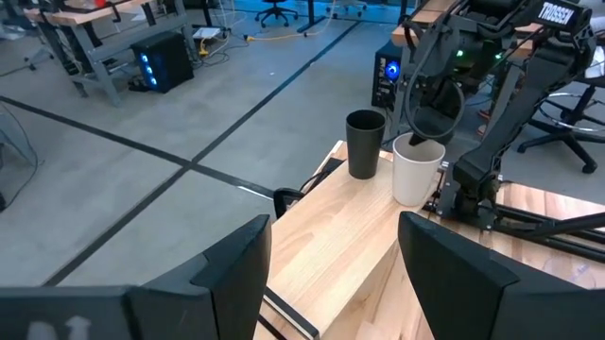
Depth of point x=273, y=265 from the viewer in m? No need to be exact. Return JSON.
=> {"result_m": 0.5}
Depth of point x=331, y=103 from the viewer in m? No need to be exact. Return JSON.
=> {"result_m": 2.9}
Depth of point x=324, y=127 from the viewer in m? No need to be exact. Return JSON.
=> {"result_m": 2.6}
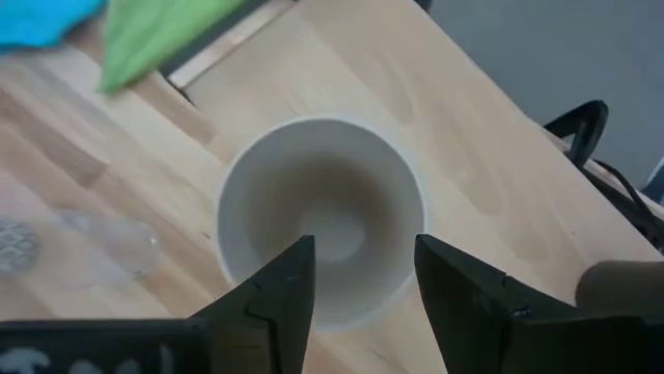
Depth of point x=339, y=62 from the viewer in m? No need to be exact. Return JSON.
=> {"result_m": 0.3}
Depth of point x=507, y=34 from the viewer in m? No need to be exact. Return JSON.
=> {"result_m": 1.3}
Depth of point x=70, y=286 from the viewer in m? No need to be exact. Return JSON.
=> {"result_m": 0.4}
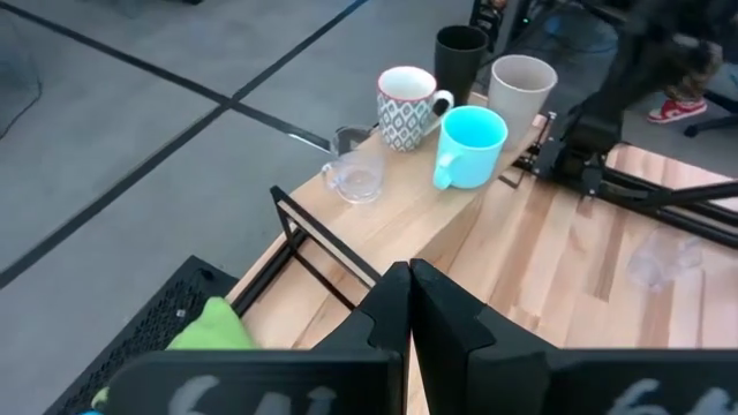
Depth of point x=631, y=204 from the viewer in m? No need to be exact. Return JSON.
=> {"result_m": 0.7}
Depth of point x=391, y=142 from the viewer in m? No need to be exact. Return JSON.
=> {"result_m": 0.6}
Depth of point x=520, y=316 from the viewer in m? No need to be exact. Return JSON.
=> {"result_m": 0.6}
